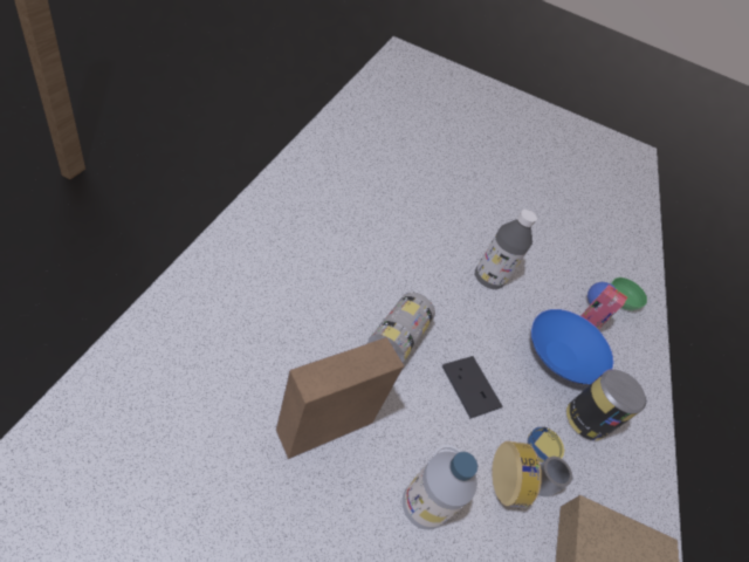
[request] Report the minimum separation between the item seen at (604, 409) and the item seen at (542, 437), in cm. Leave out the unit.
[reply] 4
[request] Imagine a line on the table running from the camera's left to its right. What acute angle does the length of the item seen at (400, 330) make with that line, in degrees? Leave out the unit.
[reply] 59
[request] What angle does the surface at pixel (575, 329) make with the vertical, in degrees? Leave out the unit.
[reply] 53
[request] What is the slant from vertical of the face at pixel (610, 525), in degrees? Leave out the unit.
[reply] 90
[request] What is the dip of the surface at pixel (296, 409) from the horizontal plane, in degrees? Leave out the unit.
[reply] 90
